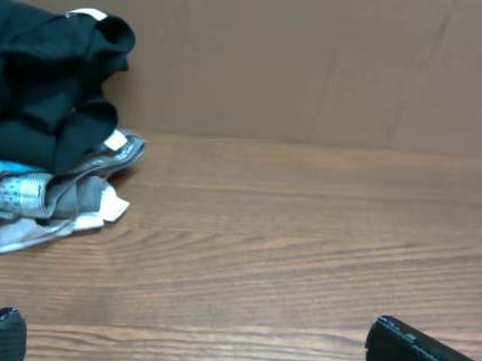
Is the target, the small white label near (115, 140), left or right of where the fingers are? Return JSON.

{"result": "left"}

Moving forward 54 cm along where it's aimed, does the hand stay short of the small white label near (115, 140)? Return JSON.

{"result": false}

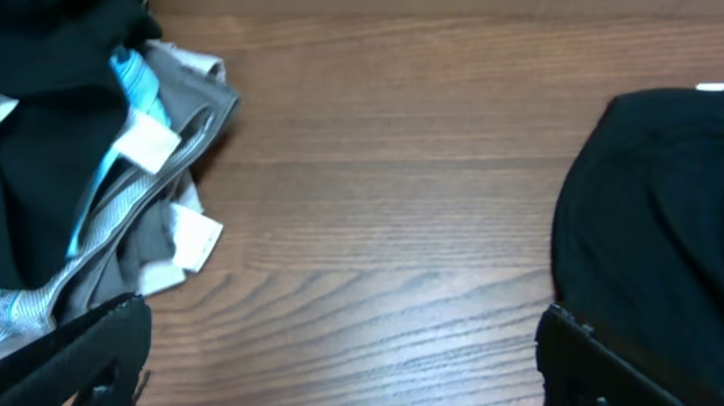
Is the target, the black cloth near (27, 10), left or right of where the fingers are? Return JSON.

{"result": "left"}

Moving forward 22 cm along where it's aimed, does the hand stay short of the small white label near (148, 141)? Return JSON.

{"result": false}

